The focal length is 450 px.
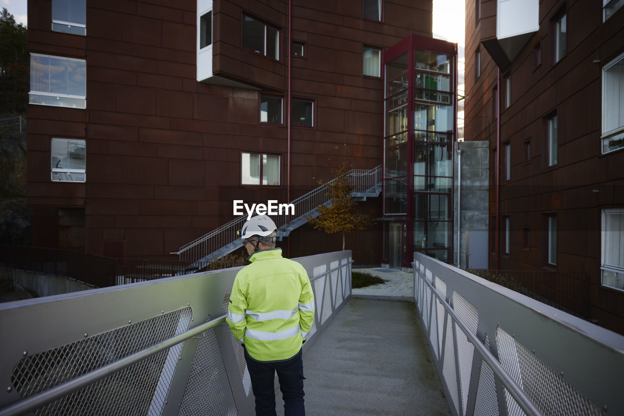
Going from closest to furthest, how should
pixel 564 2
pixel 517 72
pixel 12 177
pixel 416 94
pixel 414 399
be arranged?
pixel 414 399, pixel 564 2, pixel 517 72, pixel 416 94, pixel 12 177

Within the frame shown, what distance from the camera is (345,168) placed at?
23.5 metres

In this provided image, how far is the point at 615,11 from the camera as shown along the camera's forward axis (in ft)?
34.8

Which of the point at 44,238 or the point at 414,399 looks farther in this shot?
the point at 44,238

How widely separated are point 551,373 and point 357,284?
15.1 meters

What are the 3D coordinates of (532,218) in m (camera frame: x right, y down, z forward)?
(8.29, 0.41, 16.75)

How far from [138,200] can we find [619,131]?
17.5m

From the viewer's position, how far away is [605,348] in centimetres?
169

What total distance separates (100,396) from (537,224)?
54.7 ft

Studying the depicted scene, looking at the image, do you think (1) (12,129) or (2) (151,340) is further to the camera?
(1) (12,129)

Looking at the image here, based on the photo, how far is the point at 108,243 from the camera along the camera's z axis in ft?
63.0

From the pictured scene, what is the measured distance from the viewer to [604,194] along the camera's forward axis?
11188mm

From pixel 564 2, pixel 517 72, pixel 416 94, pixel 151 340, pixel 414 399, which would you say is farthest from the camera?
pixel 416 94

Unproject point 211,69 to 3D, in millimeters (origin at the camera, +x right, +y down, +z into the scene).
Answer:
(-4442, -6120, 19672)

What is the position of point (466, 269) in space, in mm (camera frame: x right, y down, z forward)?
(5367, 2128, 15508)

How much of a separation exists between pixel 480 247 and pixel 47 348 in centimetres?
2328

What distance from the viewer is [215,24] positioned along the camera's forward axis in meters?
19.4

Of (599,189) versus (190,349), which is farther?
(599,189)

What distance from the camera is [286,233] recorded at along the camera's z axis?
2066 centimetres

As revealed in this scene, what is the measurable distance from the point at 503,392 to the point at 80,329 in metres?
2.57

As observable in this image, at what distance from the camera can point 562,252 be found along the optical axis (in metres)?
13.8

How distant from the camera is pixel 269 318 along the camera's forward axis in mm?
3617

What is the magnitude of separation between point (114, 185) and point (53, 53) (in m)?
6.10
